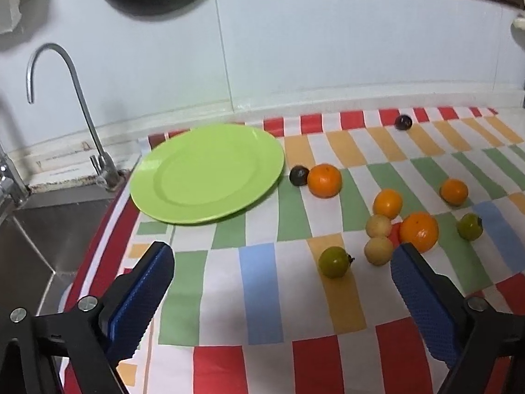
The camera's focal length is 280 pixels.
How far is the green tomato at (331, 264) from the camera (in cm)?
24.6
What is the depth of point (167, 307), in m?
0.222
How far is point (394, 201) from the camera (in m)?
0.283
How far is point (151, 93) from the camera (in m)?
0.444
